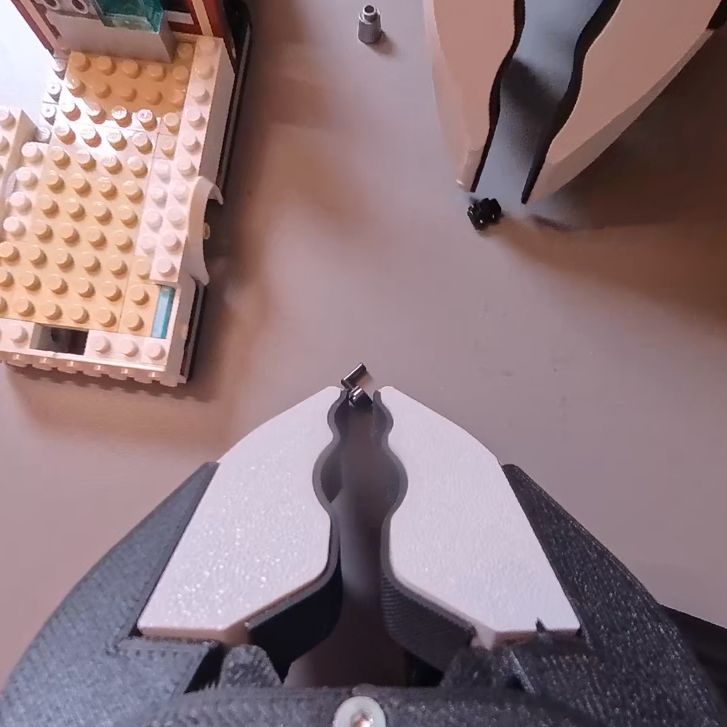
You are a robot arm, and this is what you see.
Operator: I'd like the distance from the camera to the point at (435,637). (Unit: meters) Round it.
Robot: Approx. 0.06 meters
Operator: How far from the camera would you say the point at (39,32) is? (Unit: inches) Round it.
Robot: Approx. 6 inches
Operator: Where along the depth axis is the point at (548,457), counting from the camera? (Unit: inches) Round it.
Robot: Approx. 6 inches
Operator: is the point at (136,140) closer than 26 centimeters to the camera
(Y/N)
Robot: Y
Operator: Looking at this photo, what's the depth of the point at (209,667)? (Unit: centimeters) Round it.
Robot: Approx. 5 centimeters
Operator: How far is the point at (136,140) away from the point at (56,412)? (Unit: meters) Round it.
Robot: Approx. 0.09 meters
